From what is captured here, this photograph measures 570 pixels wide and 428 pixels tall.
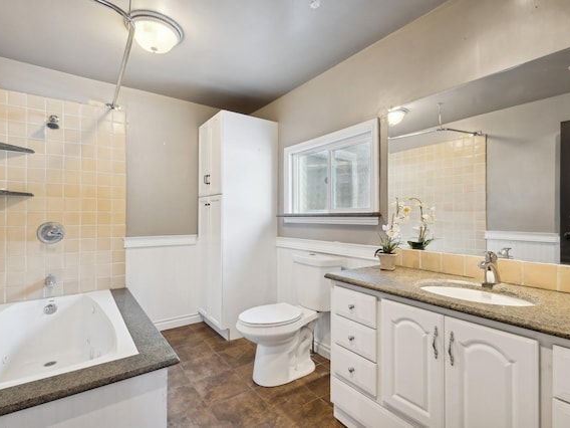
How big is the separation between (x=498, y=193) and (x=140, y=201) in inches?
111

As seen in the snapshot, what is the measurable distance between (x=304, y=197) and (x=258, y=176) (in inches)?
19.9

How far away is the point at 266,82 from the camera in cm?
265

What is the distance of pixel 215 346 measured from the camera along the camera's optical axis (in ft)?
8.38

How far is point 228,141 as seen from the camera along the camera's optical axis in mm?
2660

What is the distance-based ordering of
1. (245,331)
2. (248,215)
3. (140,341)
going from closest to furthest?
(140,341) < (245,331) < (248,215)

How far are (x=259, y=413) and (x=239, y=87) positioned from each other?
263 cm

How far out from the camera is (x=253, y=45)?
6.75 ft

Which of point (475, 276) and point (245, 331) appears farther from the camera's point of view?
point (245, 331)

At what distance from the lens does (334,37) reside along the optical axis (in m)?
1.97

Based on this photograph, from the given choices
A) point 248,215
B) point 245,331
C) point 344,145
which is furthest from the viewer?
point 248,215

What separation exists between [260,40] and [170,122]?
4.72ft

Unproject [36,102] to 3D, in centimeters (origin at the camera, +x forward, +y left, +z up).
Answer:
(229, 205, 91)

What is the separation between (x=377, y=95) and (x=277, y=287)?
196 centimetres

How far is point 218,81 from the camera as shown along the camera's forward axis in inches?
103

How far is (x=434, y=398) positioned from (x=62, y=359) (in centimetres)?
240

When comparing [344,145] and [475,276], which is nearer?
[475,276]

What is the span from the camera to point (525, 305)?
113 cm

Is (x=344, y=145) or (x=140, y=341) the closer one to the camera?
(x=140, y=341)

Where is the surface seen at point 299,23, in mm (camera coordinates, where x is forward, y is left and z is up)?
(1819, -90, 1207)

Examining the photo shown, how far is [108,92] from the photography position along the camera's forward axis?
264cm

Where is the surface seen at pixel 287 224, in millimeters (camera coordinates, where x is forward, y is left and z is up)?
(2862, -21, -106)

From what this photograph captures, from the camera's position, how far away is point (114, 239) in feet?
8.63
